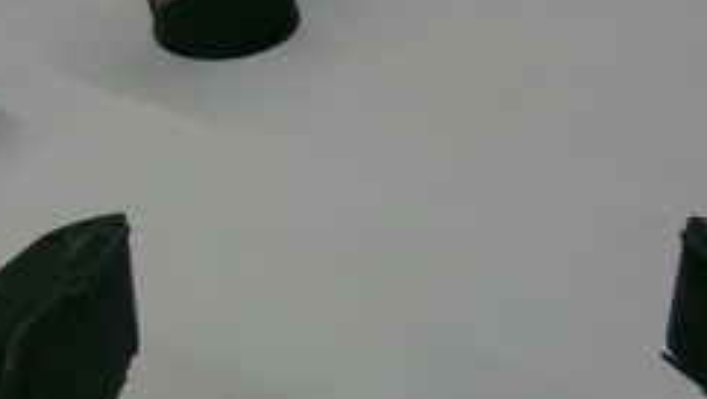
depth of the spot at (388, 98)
12.1 inches.

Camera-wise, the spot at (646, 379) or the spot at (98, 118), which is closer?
The spot at (646, 379) is nearer.

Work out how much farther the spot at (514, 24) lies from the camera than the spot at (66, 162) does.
Around 3.3 inches deeper.

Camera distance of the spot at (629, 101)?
11.9 inches from the camera.

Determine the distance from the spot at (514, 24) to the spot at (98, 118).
approx 8.9 inches

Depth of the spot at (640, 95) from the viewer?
12.0 inches from the camera.

